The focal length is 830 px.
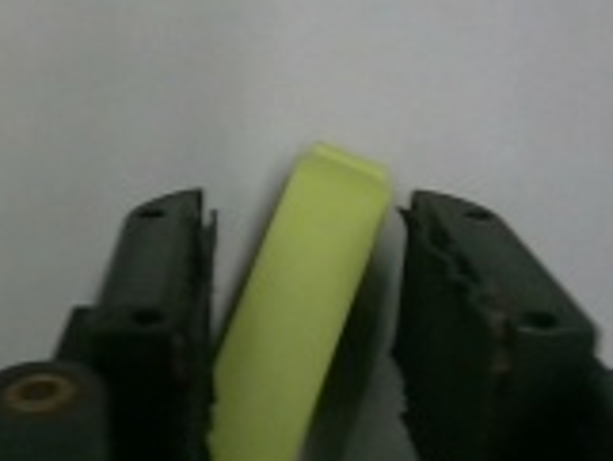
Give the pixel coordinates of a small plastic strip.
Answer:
(283, 367)

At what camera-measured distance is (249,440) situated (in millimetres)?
85

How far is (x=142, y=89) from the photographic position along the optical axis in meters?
0.12

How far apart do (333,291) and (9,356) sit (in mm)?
44

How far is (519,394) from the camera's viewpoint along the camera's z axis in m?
0.07

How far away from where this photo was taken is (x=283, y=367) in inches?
3.76

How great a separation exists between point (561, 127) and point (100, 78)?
0.211 feet

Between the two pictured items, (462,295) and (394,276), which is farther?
(394,276)

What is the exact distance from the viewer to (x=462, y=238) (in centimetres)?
8.4

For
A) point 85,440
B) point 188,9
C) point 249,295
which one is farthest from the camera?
point 188,9

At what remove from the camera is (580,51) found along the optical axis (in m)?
0.12

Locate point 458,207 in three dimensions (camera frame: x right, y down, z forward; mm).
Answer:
(16, -2, 91)

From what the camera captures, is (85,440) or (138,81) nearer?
(85,440)

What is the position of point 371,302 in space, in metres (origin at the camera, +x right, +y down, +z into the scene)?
(0.008, 0.010, 0.110)

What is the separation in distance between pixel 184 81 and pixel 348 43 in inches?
0.94

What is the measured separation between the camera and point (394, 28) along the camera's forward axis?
0.12 metres

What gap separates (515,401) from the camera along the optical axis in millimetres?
72

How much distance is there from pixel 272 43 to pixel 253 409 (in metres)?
0.05
